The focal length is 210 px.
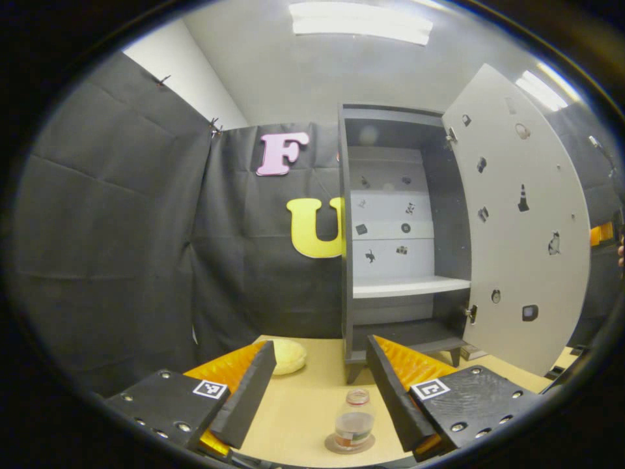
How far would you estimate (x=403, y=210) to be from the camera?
78.3 cm

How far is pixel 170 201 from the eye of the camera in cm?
84.1

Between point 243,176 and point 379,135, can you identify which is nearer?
point 379,135

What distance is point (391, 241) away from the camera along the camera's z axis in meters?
0.765

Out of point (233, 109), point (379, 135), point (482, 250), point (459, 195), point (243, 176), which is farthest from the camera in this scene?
point (233, 109)

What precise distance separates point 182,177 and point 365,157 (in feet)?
3.066

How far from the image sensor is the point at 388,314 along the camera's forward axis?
0.704 meters

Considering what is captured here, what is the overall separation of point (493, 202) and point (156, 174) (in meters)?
1.271

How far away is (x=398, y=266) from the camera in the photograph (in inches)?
29.44

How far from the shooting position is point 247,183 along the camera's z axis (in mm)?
1054

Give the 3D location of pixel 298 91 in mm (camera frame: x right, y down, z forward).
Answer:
(-192, -2001, 1986)

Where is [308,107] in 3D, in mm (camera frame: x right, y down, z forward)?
(-64, -1929, 2307)

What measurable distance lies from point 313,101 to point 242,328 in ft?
9.228

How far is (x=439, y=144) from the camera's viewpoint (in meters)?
0.624

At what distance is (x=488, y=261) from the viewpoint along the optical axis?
38.5cm

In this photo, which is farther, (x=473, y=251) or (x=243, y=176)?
(x=243, y=176)

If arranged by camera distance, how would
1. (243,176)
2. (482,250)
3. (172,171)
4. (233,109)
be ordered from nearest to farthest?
(482,250) < (172,171) < (243,176) < (233,109)

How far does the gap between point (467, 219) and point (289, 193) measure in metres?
0.810

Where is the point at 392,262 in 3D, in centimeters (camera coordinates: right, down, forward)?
(30.7, 12.4, 75.1)

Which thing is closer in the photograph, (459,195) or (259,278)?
(459,195)

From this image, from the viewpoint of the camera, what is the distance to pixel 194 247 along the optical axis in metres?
0.963

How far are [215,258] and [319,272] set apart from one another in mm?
524

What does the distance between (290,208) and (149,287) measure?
30.79 inches
